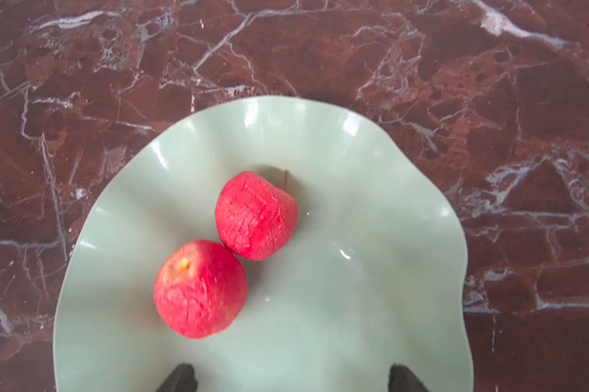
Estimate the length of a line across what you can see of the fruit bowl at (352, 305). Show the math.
Actual size: about 22.0 cm
Opposite edges: (62, 287), (462, 287)
Size in the image = 462 - 62 = 400 px
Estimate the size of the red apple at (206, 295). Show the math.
Actual size: about 5.3 cm
Opposite edges: (168, 258), (232, 321)
Size in the image = sqrt((232 - 168)^2 + (321 - 258)^2) = 90 px
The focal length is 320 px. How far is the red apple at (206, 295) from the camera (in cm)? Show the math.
Depth = focal length * actual size / size in the image = 320 * 5.3 / 90 = 18.8 cm
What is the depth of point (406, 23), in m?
0.288
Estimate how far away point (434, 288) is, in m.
0.155
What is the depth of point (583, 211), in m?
0.209
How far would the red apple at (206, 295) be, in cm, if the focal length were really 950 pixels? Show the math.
Depth = focal length * actual size / size in the image = 950 * 5.3 / 90 = 55.9 cm
